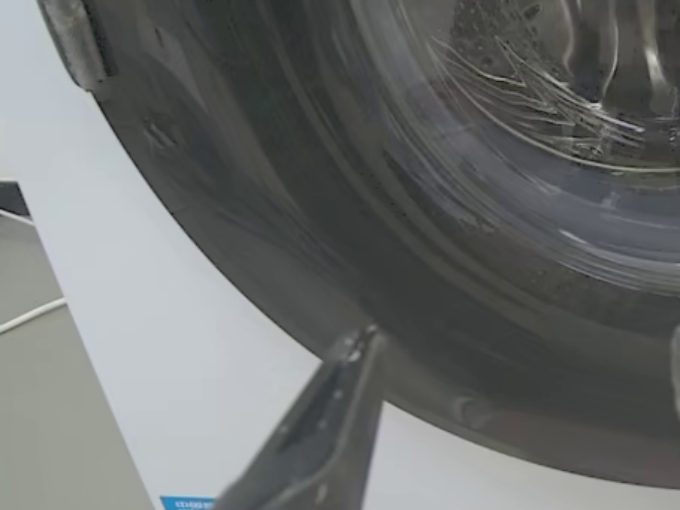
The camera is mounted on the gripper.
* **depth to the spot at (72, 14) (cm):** 28.4
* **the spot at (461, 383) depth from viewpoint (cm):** 34.4
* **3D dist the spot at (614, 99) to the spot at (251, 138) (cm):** 17.1
